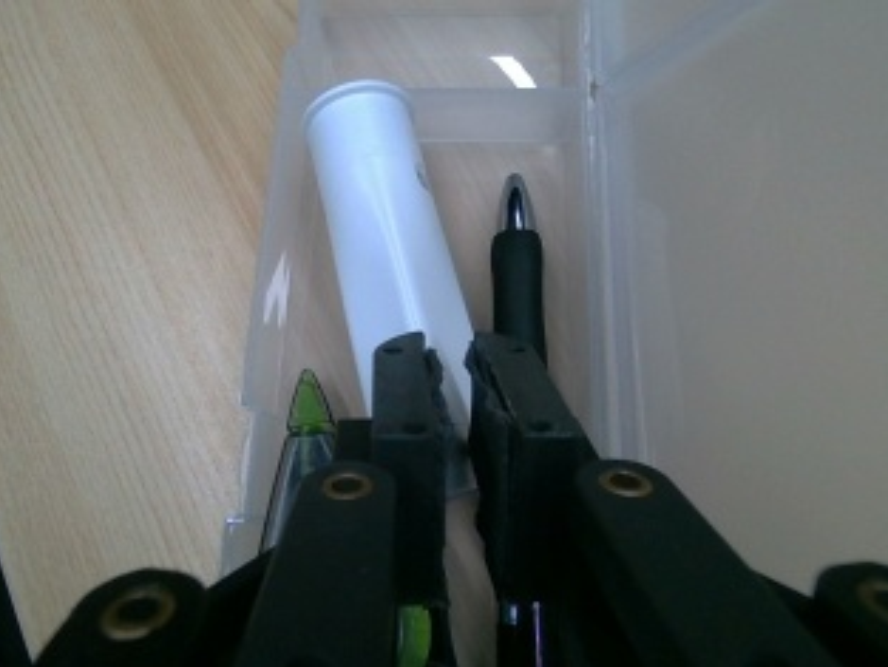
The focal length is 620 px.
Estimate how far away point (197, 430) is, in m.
0.14
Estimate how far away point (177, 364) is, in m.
0.15
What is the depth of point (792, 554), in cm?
12.5
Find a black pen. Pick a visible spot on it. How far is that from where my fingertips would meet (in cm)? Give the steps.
Where the fingertips would meet: at (447, 376), depth ~ 11.2 cm
Black pen: at (517, 279), depth ~ 13.6 cm
Forward = object depth - fingertip depth = 13.6 - 11.2 = 2.4 cm
Right of the fingertips ~ 1.7 cm
Down from the fingertips ~ -2.0 cm
Straight-line distance = sqrt(forward**2 + right**2 + down**2) = sqrt(2.4**2 + 1.7**2 + (-2.0)**2) = 3.6 cm
